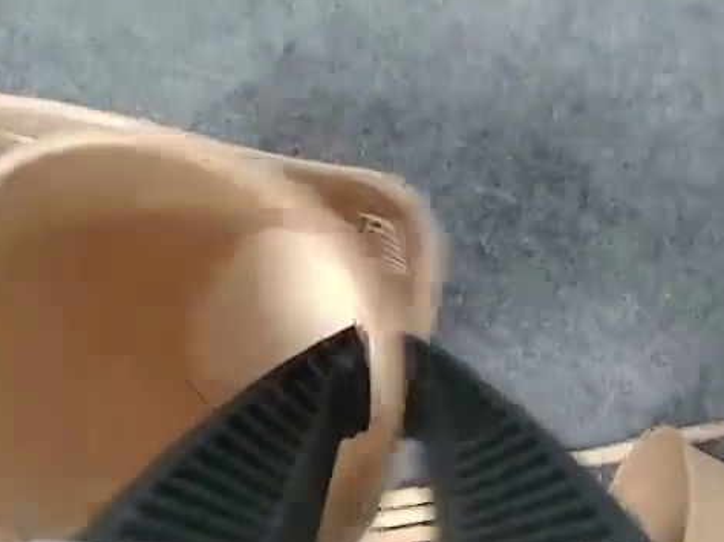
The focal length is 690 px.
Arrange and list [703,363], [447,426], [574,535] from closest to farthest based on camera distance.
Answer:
[574,535], [447,426], [703,363]

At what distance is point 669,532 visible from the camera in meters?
0.26

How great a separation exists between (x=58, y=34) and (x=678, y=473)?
0.33m

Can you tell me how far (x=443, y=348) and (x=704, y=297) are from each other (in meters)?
0.11

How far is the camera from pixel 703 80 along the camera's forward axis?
28.7 centimetres

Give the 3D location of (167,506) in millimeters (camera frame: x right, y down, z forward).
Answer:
(-23, 28, 88)

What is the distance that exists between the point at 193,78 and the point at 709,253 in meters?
0.24

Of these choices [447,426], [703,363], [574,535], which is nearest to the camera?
[574,535]

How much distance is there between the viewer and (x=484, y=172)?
29.9 cm

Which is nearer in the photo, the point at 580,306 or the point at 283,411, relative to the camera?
the point at 283,411

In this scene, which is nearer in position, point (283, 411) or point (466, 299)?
point (283, 411)

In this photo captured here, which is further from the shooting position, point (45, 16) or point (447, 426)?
point (45, 16)

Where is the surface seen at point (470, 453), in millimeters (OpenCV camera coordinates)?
(15, 25, 98)

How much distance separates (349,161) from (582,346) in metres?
0.13

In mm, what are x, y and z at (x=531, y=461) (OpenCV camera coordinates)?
(23, 26, 96)

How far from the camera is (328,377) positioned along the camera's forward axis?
0.12m

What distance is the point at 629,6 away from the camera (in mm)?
295

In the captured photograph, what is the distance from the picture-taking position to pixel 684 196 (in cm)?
28.4

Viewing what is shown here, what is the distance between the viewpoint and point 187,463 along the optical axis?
95 mm

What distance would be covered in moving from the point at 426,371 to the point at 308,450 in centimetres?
2.6

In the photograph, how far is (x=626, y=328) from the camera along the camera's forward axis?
28.3 centimetres

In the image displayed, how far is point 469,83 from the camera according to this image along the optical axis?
30.5cm

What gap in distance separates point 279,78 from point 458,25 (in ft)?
0.28
